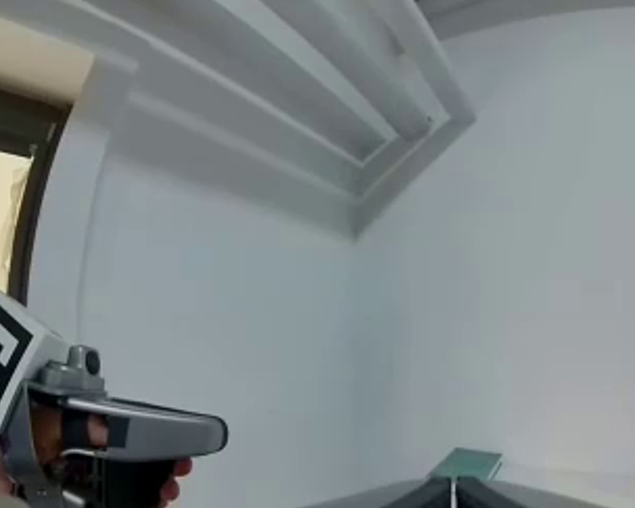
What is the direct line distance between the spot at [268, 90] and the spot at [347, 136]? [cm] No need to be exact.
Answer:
38
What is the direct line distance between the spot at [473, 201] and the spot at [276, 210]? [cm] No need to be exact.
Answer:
68
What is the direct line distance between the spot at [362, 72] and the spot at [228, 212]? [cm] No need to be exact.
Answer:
60
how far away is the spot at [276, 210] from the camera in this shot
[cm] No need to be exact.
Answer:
115
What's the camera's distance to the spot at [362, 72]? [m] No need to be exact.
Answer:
1.01
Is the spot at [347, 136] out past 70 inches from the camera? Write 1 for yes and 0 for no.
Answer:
0
